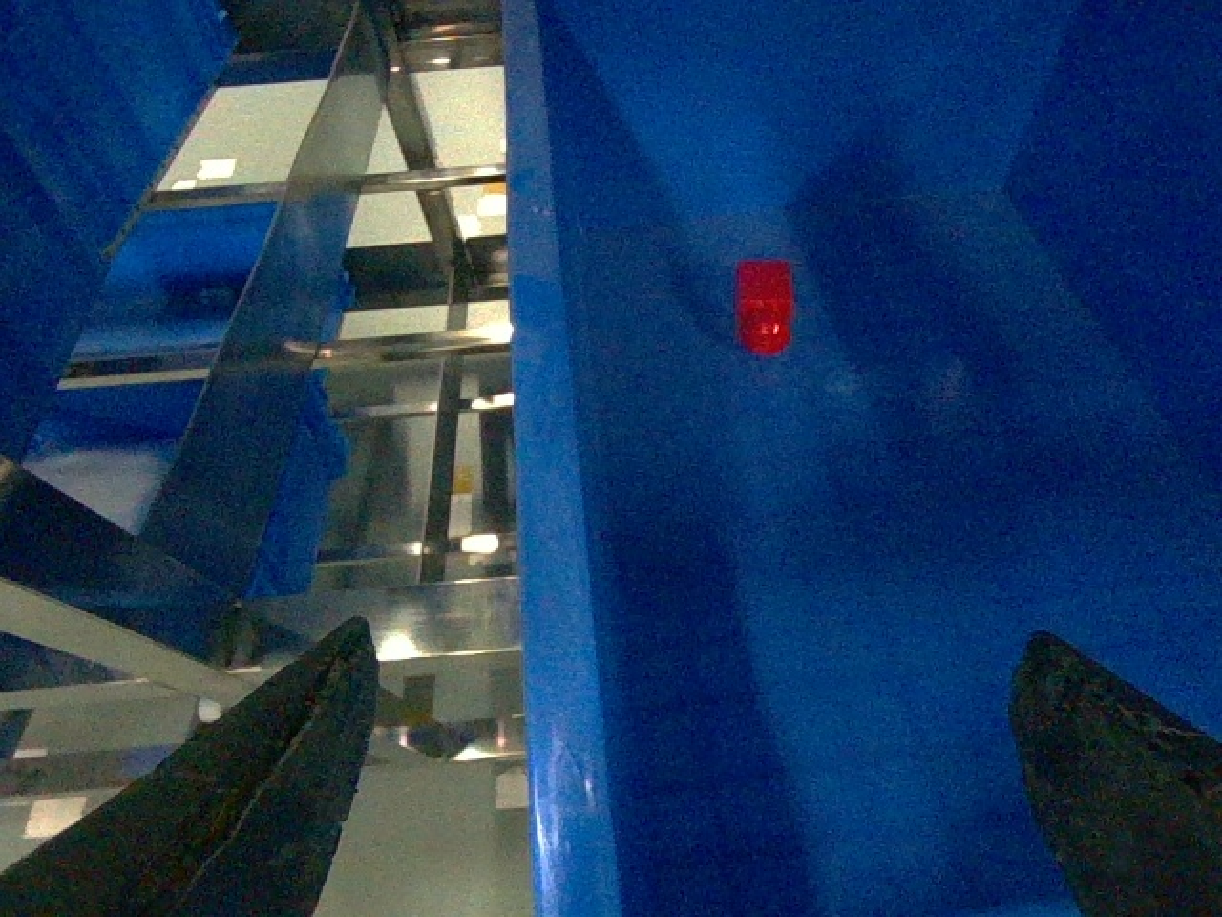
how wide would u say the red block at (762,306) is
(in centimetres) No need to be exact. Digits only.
4
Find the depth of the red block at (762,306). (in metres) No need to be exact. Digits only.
0.45
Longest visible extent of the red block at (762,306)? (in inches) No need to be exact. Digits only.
2
